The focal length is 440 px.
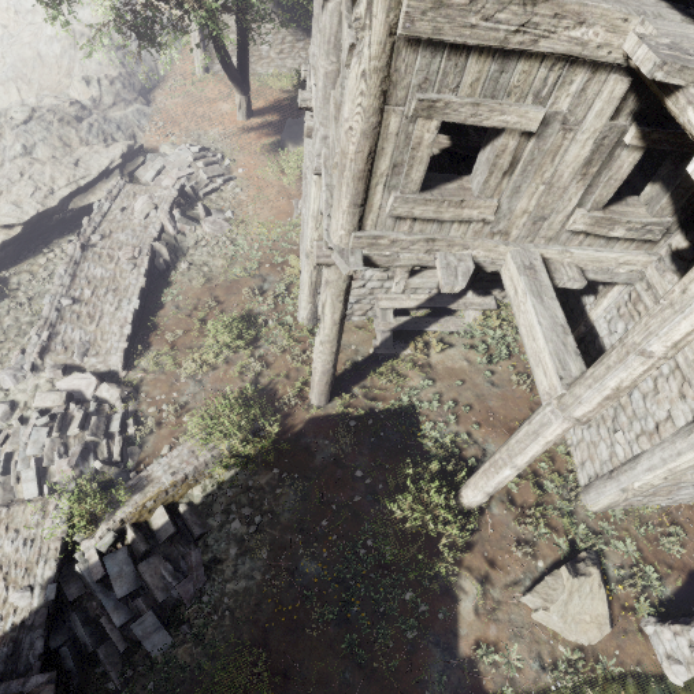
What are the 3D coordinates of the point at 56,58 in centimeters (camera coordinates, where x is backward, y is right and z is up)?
(-1866, -1150, 1148)

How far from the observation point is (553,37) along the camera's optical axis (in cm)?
390

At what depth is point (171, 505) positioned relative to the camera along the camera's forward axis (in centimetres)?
824

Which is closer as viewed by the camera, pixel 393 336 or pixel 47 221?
pixel 393 336

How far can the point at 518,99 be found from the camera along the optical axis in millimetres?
4413

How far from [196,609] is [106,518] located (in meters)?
2.31

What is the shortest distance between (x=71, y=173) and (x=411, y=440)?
13.4 meters

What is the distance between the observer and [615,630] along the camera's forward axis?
6.39 meters

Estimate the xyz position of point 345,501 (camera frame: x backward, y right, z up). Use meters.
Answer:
(-7.83, 0.00, -2.81)

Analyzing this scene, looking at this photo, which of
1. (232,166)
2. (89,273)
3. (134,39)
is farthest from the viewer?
(134,39)

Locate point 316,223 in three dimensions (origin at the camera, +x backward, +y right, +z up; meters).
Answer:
(-8.21, -0.53, 2.25)

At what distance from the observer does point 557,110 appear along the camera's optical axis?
4.49 m

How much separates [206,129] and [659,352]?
18.2m

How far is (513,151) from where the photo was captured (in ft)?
15.8

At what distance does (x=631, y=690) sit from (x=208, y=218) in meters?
14.0

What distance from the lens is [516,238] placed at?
5.91m

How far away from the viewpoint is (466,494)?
7.12 m

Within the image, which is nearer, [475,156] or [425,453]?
[475,156]

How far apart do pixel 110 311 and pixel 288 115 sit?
11651mm

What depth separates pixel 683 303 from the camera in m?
3.30

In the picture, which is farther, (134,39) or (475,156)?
(134,39)

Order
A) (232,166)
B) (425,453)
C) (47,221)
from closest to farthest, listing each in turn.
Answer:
(425,453), (47,221), (232,166)

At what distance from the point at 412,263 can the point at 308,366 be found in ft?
14.1
